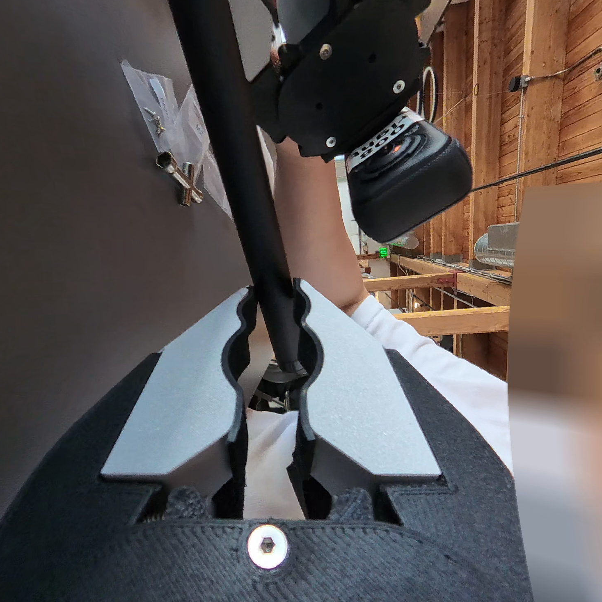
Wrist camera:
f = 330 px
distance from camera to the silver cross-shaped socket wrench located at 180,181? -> Approx. 0.196 m
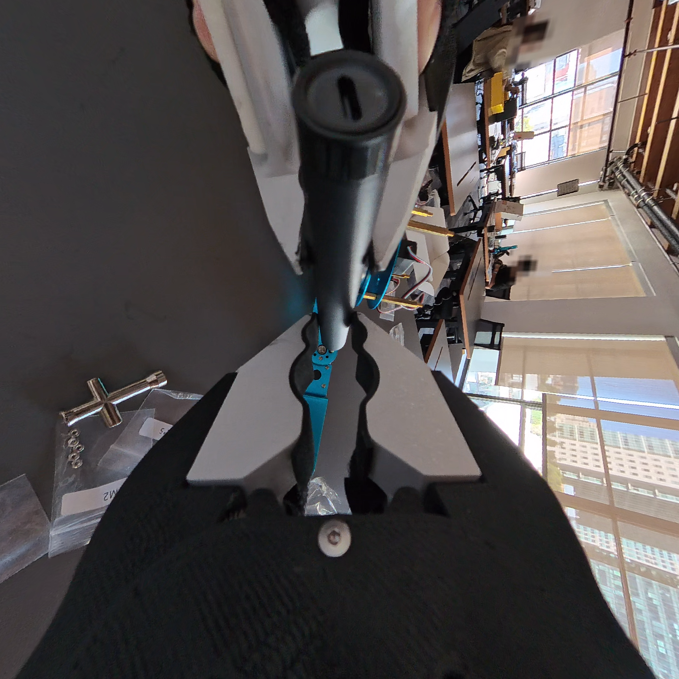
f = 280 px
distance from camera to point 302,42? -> Approx. 0.083 m
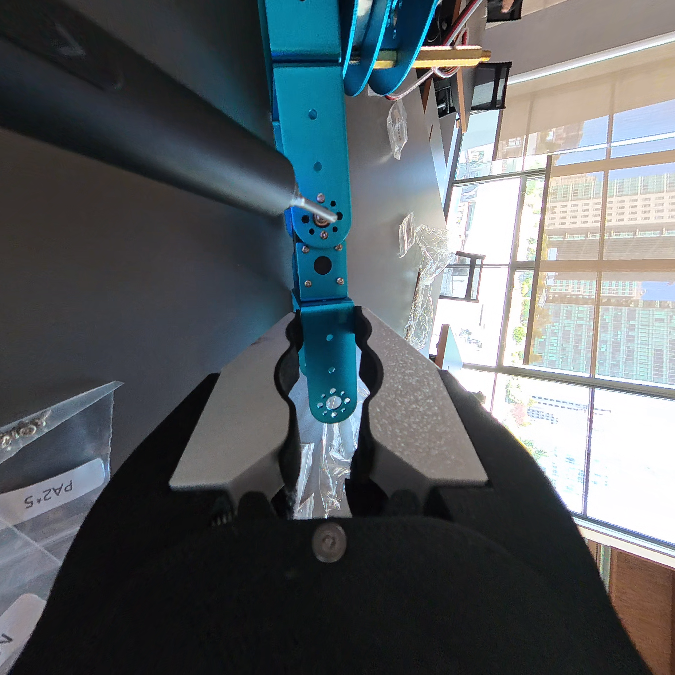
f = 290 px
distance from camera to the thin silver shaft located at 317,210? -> Approx. 0.112 m
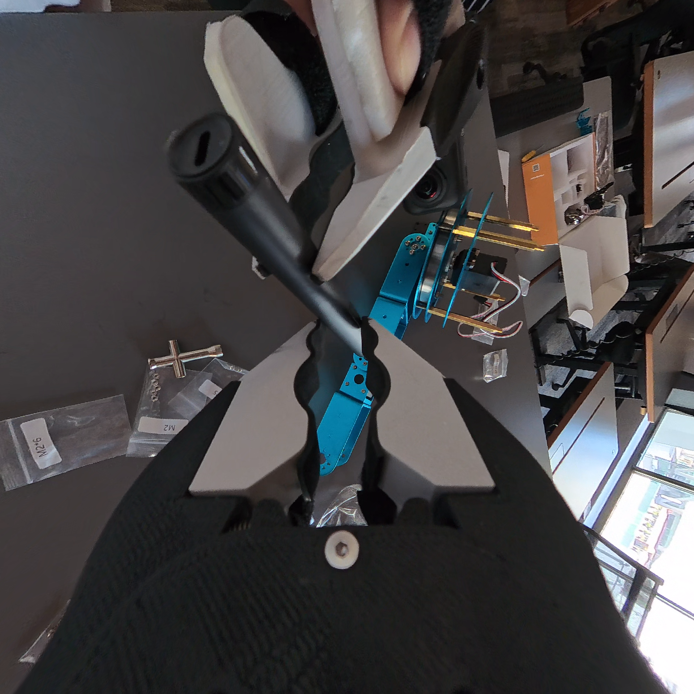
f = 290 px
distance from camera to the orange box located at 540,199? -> Approx. 0.982 m
